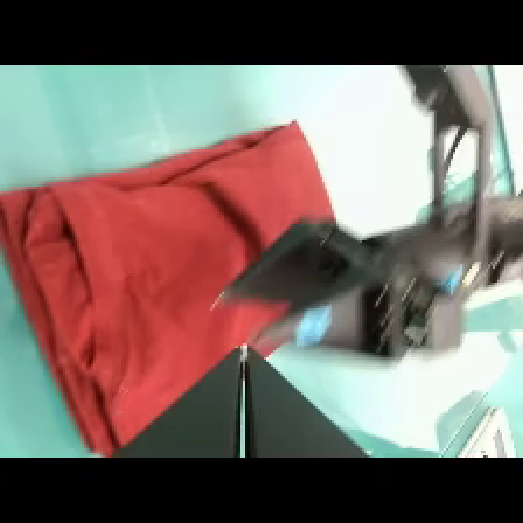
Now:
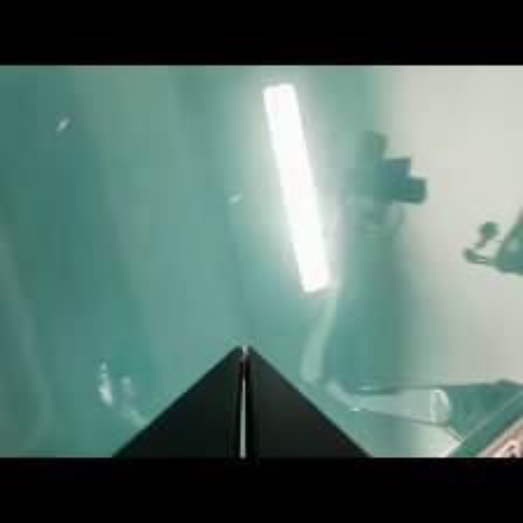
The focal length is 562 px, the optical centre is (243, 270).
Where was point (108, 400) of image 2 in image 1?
out of view
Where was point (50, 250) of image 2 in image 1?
out of view
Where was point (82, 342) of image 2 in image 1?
out of view
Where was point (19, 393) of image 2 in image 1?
out of view
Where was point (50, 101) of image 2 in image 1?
out of view
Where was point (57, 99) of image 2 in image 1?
out of view
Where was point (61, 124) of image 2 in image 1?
out of view
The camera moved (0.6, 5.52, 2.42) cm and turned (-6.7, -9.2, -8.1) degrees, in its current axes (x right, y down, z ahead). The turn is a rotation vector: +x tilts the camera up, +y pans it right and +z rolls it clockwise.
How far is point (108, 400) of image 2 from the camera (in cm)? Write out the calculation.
Same point in image 1: out of view, so can't triangulate
Estimated depth ≈ 38.4 cm
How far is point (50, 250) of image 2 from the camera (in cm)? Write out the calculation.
Same point in image 1: out of view, so can't triangulate
Estimated depth ≈ 35.1 cm
